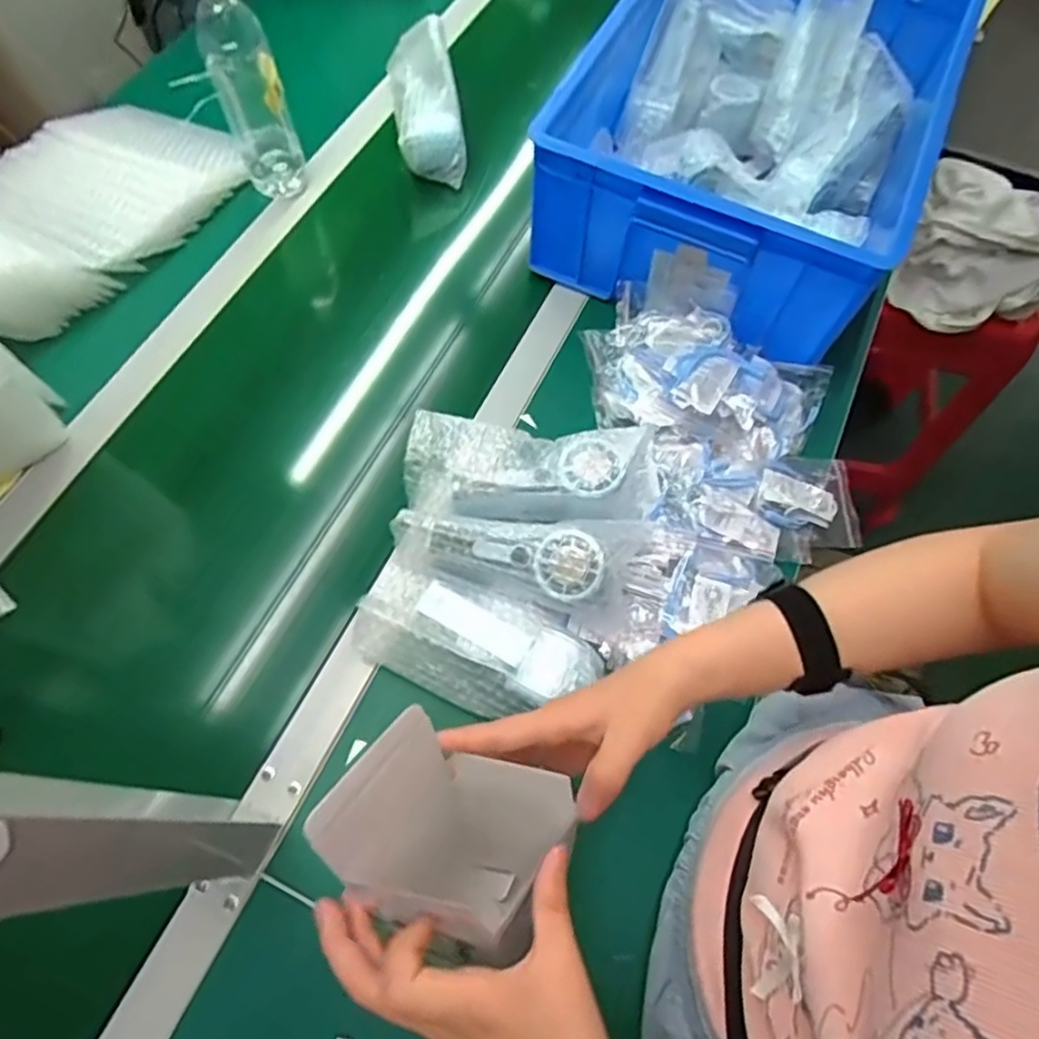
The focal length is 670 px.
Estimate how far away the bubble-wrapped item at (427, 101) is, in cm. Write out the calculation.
Opposite edges: (427, 15), (454, 189)
Actual size ~ 21.2 cm
Size in the image = sqrt((454 - 427)**2 + (189 - 15)**2) = 176 px
Depth = focal length * actual size / size in the image = 670 * 21.2 / 176 = 80.7 cm
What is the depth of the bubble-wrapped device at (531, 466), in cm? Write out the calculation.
Opposite edges: (403, 461), (658, 480)
Actual size ~ 22.3 cm
Size in the image = sqrt((658 - 403)**2 + (480 - 461)**2) = 256 px
Depth = focal length * actual size / size in the image = 670 * 22.3 / 256 = 58.4 cm
